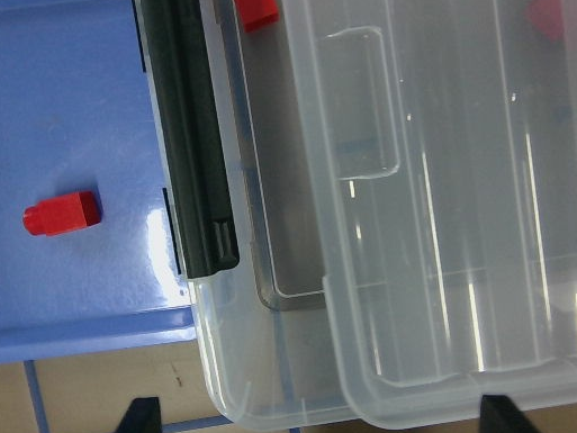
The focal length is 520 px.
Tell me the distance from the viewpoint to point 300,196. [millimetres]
Approximately 474mm.
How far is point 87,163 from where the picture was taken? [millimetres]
I'd say 471mm.
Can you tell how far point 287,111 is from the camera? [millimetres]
I'd say 464mm.
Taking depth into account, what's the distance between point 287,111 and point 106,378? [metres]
It comes to 0.304m.
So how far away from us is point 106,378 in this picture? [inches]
19.5in, roughly.
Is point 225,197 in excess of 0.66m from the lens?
no
